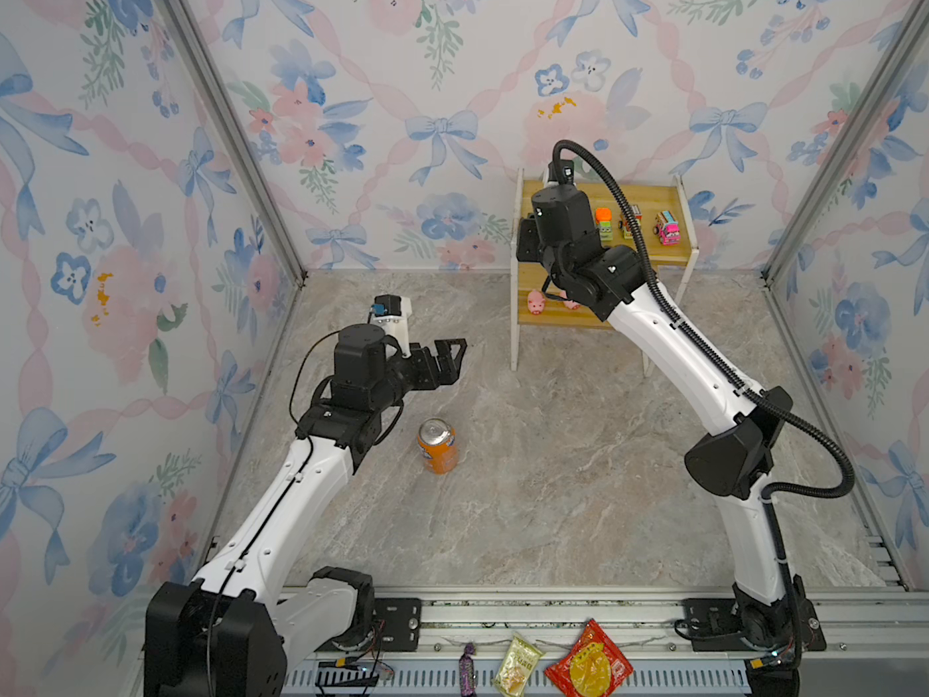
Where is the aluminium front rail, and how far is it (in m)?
(912, 627), 0.775 m
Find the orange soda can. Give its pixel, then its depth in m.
(436, 439), 0.832 m
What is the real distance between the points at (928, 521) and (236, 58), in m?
1.408
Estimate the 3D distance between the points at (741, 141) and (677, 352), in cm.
67.2
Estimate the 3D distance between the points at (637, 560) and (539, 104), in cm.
83.6
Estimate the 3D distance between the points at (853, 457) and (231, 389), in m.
1.242
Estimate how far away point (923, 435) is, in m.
0.821
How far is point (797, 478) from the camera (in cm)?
90.8
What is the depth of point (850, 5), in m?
0.811
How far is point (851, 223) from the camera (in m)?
0.996
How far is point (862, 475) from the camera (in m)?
0.962
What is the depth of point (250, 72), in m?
0.895
